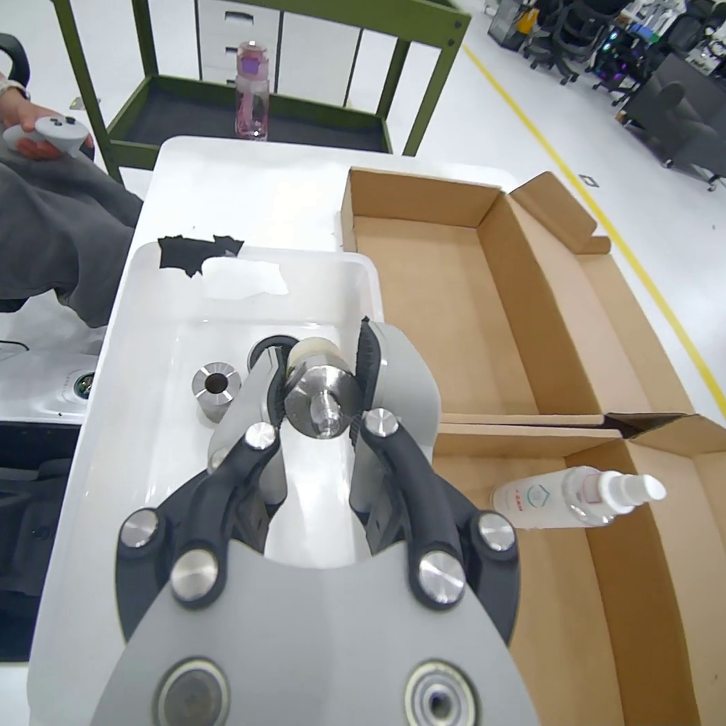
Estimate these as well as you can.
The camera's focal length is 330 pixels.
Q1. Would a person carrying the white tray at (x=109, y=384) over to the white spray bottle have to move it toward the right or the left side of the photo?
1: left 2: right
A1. 2

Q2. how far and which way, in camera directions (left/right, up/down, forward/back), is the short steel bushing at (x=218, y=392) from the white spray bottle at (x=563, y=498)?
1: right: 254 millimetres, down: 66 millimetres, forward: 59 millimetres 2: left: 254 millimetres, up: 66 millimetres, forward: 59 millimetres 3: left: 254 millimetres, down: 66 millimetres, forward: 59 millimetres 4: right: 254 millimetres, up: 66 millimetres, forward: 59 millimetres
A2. 2

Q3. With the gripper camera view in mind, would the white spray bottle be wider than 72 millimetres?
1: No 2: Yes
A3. 1

